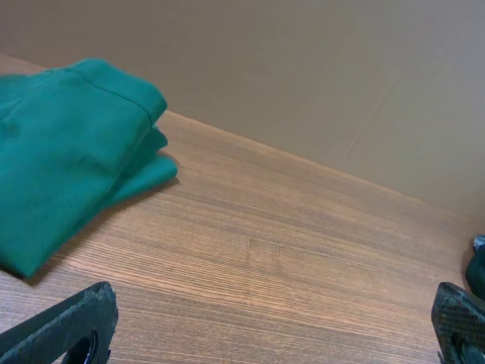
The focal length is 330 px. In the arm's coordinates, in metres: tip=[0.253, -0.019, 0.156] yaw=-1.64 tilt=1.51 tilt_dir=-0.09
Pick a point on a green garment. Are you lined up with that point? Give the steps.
Green garment: pixel (58, 140)
Spot straight below the gripper: below the picture
Gap right in the picture ≈ -0.169 m
Gap up in the picture ≈ 0.211 m
Picture right, in the arm's axes = (cos(yaw), sin(yaw)) = (cos(-1.64), sin(-1.64)) = (-0.069, -0.998)
Picture up, in the arm's axes = (-sin(yaw), cos(yaw)) = (0.998, -0.069)
Move = gap right × picture right + gap up × picture up = -0.169 × (-0.069, -0.998) + 0.211 × (0.998, -0.069) = (0.222, 0.154) m
Goal = tip + move = (0.253, -0.019) + (0.222, 0.154) = (0.475, 0.135) m
Length of the move = √(0.222² + 0.154²) = 0.270 m
Lined up (within 0.02 m)? 0.270 ≥ 0.02, so no
